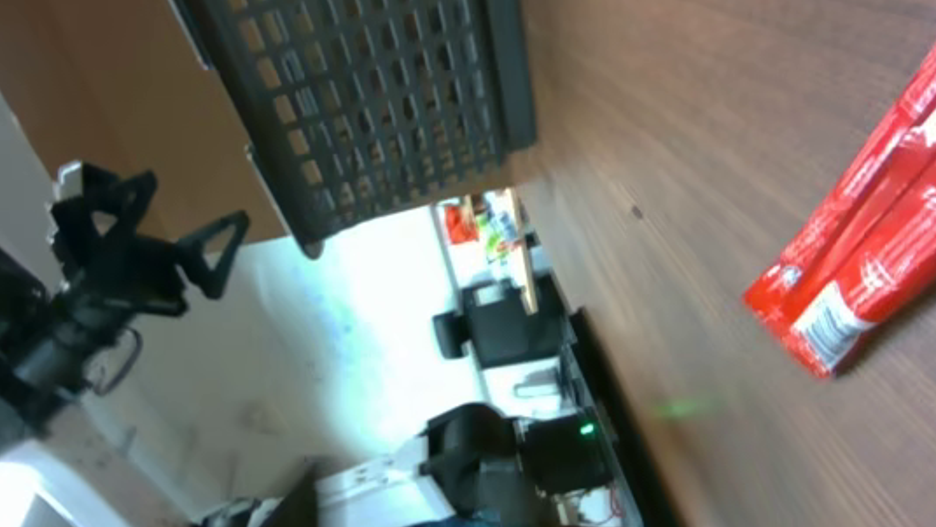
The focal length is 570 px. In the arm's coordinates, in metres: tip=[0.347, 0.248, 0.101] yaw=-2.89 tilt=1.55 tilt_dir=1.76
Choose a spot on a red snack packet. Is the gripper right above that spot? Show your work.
Red snack packet: at (849, 272)
Where the gripper would land: right of the picture
Gap right in the picture ≈ 0.008 m, ignoring height (the point only appears left of the landing spot because of the viewpoint)
Gap up in the picture ≈ -0.053 m
Picture right, in the arm's axes = (cos(yaw), sin(yaw)) = (cos(-2.89), sin(-2.89)) = (-0.969, -0.249)
Picture up, in the arm's axes = (-sin(yaw), cos(yaw)) = (0.249, -0.969)
Move = gap right × picture right + gap up × picture up = 0.008 × (-0.969, -0.249) + (-0.053) × (0.249, -0.969) = (-0.021, 0.049) m
New position = tip + move = (0.347, 0.248) + (-0.021, 0.049) = (0.326, 0.297) m
Distance to move = √((-0.021)² + 0.049²) = 0.053 m
Lined up (within 0.02 m)? 0.053 ≥ 0.02, so no
